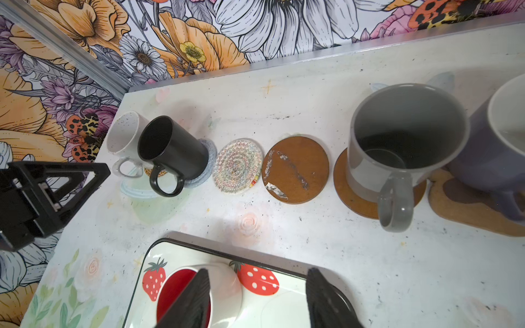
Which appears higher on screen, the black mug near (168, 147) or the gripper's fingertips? The black mug near (168, 147) is higher in the camera image.
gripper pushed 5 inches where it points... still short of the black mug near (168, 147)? Yes.
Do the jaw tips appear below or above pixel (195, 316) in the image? In the image, the jaw tips are above pixel (195, 316).
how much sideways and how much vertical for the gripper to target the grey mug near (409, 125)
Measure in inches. Move 6.5 inches right and 1.6 inches up to align with the grey mug near (409, 125).
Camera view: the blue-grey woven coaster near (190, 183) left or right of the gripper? I'd say left.
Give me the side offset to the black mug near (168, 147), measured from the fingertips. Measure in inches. 5.5 inches left to line up with the black mug near (168, 147).
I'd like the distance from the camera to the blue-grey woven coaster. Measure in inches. Looks like 14.9 inches.
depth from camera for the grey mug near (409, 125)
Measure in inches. The camera is 7.7 inches from the grey mug near (409, 125).
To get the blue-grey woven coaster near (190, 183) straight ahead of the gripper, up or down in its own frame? For pointing at the blue-grey woven coaster near (190, 183), the required vertical shift in the tool frame is down.
